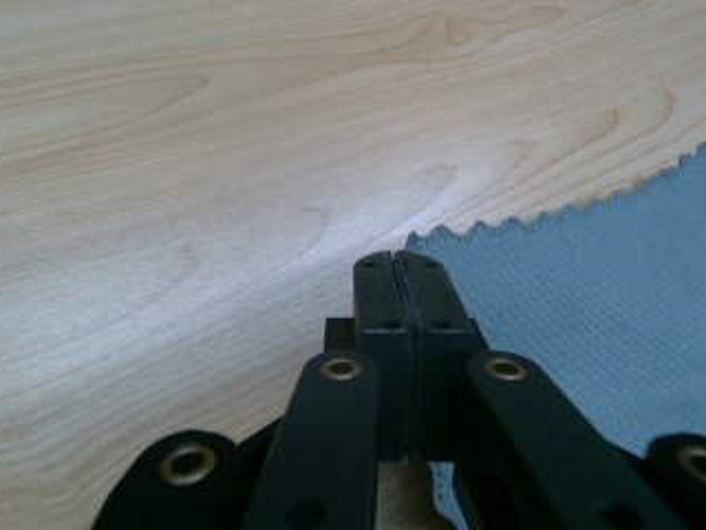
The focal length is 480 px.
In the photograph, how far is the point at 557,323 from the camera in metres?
0.15

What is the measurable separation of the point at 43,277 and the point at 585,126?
19.9 cm

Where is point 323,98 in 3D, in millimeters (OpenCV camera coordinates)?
(-11, -61, 174)

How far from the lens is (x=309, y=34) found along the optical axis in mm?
185

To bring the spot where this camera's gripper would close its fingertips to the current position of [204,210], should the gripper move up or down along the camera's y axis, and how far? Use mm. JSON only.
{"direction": "up", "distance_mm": 24}

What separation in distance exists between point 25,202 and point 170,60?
0.07 m

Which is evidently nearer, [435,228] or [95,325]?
[95,325]

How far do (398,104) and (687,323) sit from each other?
12.6 centimetres

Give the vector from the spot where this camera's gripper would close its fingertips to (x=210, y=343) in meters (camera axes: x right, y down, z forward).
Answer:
(-0.048, 0.014, 0.020)

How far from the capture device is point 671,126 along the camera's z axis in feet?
0.66

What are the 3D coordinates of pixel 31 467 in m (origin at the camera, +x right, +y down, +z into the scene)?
(-0.078, 0.049, 0.114)

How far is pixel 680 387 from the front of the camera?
146 mm

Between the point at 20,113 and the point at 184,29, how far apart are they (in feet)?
0.21

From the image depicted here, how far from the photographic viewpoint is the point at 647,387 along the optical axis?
0.472 ft

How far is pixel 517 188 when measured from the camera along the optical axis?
0.571 ft

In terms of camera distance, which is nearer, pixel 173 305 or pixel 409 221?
pixel 173 305

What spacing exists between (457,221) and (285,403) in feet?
0.27

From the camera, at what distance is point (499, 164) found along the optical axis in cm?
17.7

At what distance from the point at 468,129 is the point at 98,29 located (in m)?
0.14

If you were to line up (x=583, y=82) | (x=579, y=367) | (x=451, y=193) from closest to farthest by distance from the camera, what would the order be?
(x=579, y=367) < (x=451, y=193) < (x=583, y=82)

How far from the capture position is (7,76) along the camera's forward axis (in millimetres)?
154

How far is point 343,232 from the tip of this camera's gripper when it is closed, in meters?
0.05

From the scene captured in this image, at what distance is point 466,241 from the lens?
0.530ft

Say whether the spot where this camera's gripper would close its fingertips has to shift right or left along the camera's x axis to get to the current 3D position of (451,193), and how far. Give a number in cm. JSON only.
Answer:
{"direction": "right", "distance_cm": 2.6}

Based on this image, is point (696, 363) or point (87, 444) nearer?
point (87, 444)

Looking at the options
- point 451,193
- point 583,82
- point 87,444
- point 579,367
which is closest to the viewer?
point 87,444

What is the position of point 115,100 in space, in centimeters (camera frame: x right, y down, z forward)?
(-7.9, -5.5, 15.7)
